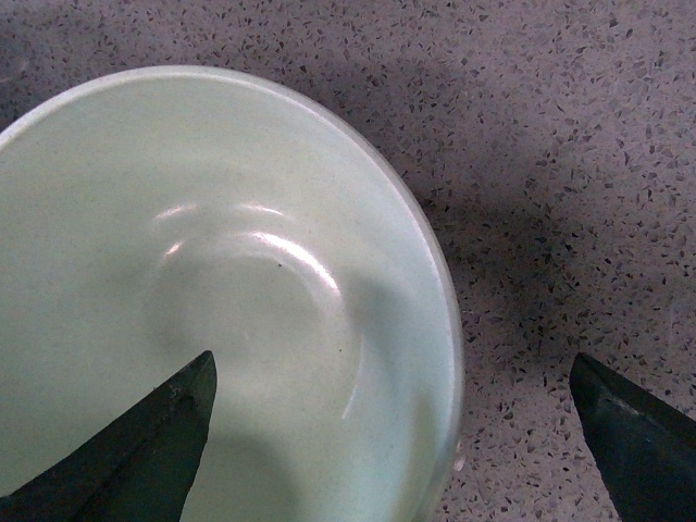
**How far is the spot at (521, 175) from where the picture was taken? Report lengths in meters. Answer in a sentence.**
The range from the camera to the spot at (521, 175) is 0.14 m.

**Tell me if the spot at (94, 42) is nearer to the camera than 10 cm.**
No

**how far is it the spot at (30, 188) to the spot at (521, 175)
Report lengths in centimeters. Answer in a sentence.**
Taking depth into account, the spot at (30, 188) and the spot at (521, 175) are 14 cm apart.

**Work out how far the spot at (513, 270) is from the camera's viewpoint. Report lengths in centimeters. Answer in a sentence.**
Along the camera's viewing axis, the spot at (513, 270) is 14 cm out.

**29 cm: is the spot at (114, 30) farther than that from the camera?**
No

